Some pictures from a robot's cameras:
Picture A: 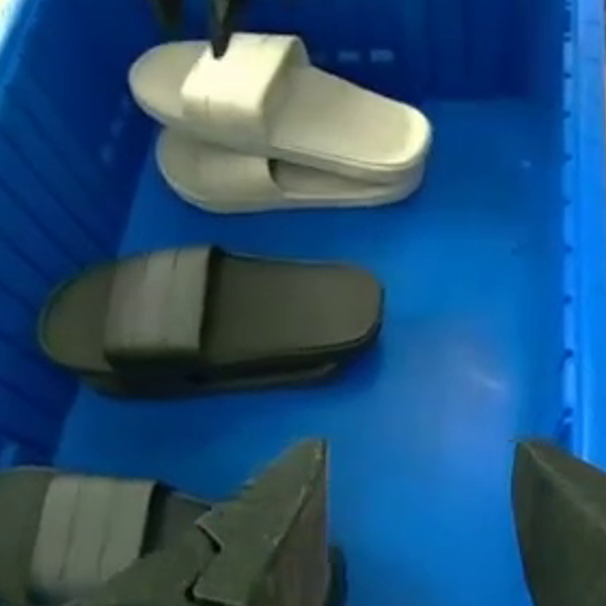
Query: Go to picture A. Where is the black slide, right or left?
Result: Left
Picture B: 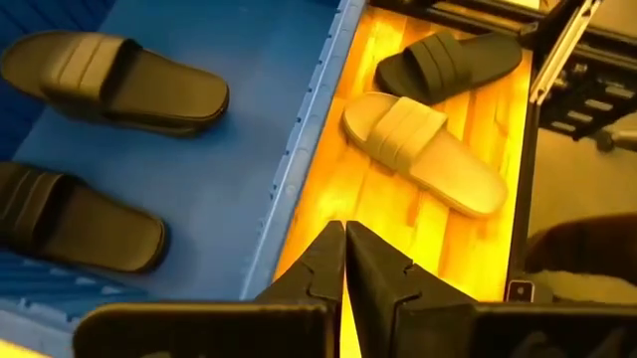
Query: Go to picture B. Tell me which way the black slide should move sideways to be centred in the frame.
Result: Left
